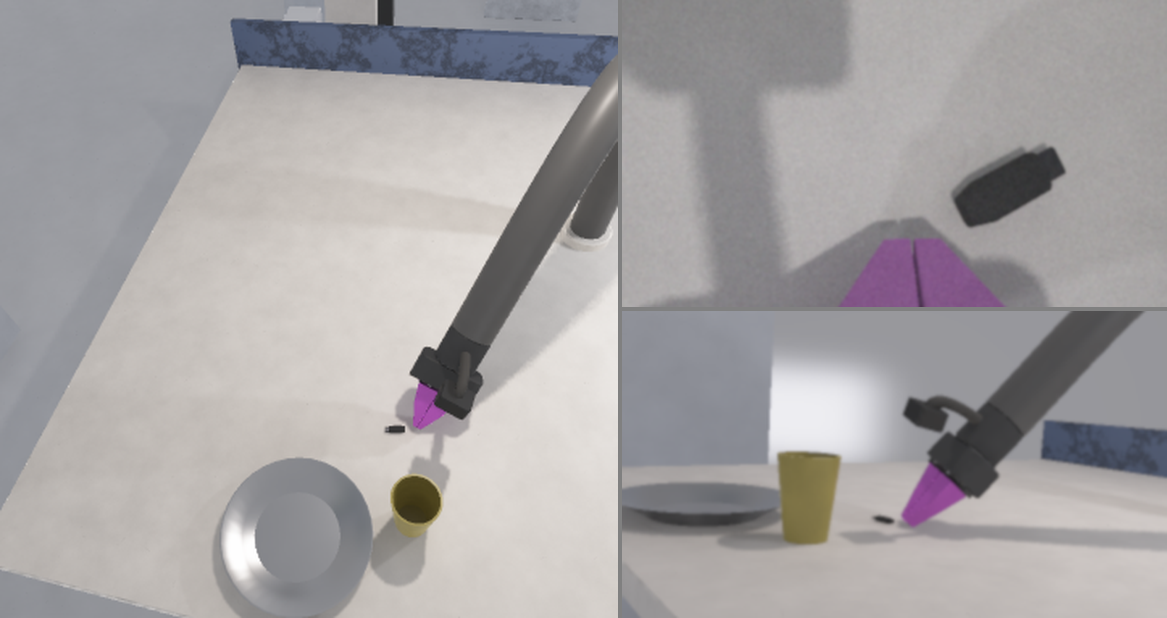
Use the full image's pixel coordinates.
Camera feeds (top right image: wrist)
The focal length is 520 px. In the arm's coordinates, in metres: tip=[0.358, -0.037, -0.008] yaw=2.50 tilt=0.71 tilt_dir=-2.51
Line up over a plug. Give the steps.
Plug: pixel (1009, 188)
Spot straight below the gripper: (902, 263)
Error right in the picture ≈ 0.026 m
Error up in the picture ≈ 0.018 m
Picture right, in the arm's axes = (cos(yaw), sin(yaw)) = (cos(2.50), sin(2.50)) = (-0.801, 0.598)
Picture up, in the arm's axes = (-sin(yaw), cos(yaw)) = (-0.598, -0.801)
Move = error right × picture right + error up × picture up = 0.026 × (-0.801, 0.598) + 0.018 × (-0.598, -0.801) = (-0.032, 0.001) m
Target = tip + move = (0.358, -0.037) + (-0.032, 0.001) = (0.326, -0.036) m
Distance to move = √((-0.032)² + 0.001²) = 0.032 m
Lined up before the move (within 0.02 m)? 0.032 ≥ 0.02, so no
